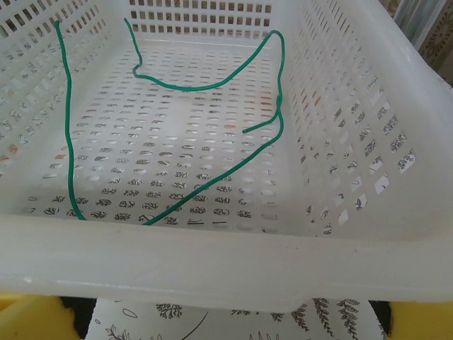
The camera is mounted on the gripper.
Question: Give me the in-plane correction for aiming the gripper at the white basket at (212, 262).
Answer: 5 millimeters to the left; 25 millimeters up

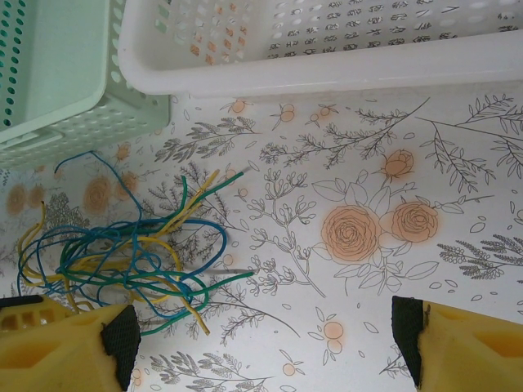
Question: Give me the in-plane correction for aiming the gripper at the white basket at (327, 73).
Answer: 26 millimeters to the right; 62 millimeters up

